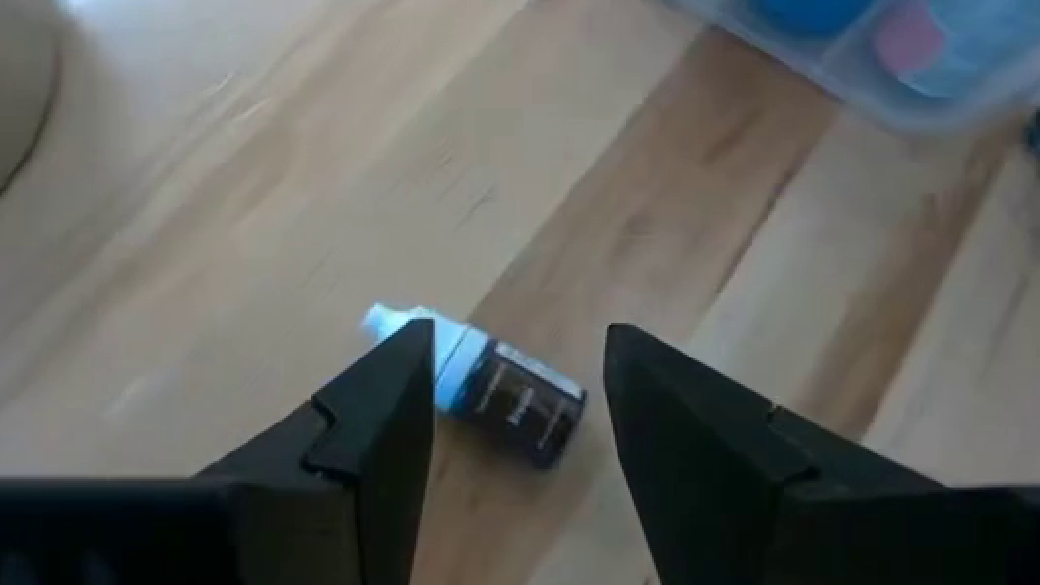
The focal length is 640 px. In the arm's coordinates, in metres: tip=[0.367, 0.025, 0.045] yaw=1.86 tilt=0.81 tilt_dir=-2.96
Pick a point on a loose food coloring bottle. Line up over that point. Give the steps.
Loose food coloring bottle: pixel (489, 389)
Where the gripper would land: (510, 387)
Offset right in the image: about -0.004 m
Offset up in the image: about 0.000 m
Image right, in the arm's axes = (cos(yaw), sin(yaw)) = (cos(1.86), sin(1.86)) = (-0.285, 0.958)
Image up, in the arm's axes = (-sin(yaw), cos(yaw)) = (-0.958, -0.285)
Move = offset right * image right + offset up * image up = -0.004 * (-0.285, 0.958) + 0.000 * (-0.958, -0.285) = (0.001, -0.004) m
New position = tip + move = (0.367, 0.025) + (0.001, -0.004) = (0.368, 0.021) m
Length of the move = sqrt(0.001^2 + (-0.004)^2) = 0.004 m
Already lined up (within 0.02 m)? 0.004 < 0.02, so yes
